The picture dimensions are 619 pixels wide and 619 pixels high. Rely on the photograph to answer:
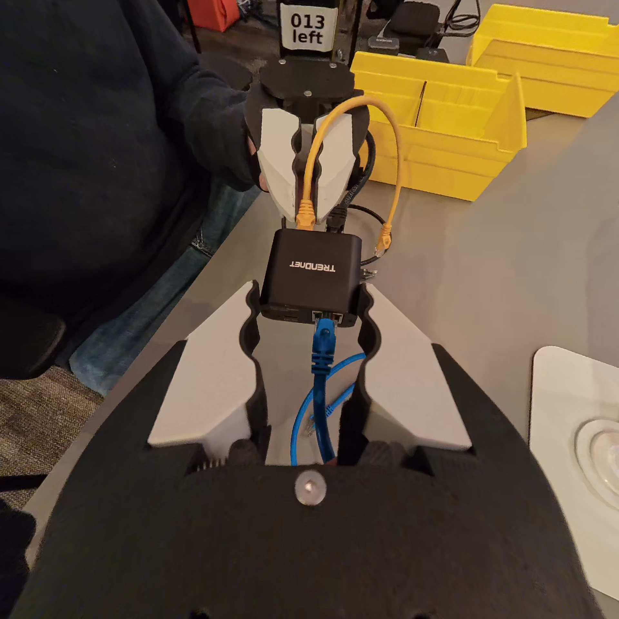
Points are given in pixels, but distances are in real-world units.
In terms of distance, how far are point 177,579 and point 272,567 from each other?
0.014 metres

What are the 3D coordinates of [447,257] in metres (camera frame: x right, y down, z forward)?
(0.208, -0.078, 0.392)

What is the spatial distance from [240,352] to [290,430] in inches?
9.15

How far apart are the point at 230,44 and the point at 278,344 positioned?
3.089m

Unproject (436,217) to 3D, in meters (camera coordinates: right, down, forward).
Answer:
(0.210, -0.151, 0.428)

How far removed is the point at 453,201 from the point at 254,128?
1.290 ft

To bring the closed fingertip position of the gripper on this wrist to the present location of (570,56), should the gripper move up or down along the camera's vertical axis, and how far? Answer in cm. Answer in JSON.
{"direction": "up", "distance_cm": 47.1}

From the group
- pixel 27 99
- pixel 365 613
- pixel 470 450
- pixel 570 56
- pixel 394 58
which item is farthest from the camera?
pixel 570 56

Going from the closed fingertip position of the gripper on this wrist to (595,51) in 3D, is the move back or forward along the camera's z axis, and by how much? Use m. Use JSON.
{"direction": "forward", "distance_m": 0.455}

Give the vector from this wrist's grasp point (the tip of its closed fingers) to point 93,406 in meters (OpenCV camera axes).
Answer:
(-0.783, 0.366, 0.790)

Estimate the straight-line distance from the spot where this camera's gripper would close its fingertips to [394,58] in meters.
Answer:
0.550

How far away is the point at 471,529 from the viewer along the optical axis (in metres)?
0.045

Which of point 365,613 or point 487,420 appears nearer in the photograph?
point 365,613

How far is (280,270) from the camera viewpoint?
0.461ft

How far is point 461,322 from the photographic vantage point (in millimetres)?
345

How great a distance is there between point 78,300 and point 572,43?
113.3 cm

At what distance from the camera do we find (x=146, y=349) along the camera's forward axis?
0.326 meters

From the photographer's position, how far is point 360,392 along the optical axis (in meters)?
0.075

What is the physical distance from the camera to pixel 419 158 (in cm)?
40.1

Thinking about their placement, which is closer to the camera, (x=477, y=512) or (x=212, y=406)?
(x=477, y=512)

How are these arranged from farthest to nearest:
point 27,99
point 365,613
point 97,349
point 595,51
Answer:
point 595,51, point 97,349, point 27,99, point 365,613

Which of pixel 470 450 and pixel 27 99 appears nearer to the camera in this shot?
pixel 470 450

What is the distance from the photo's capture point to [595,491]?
0.259 meters

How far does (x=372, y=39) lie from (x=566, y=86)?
1.412 feet

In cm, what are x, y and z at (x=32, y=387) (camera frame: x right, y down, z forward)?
(-104.3, 29.3, 97.8)

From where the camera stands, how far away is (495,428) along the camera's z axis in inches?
2.54

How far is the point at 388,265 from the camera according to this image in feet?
1.267
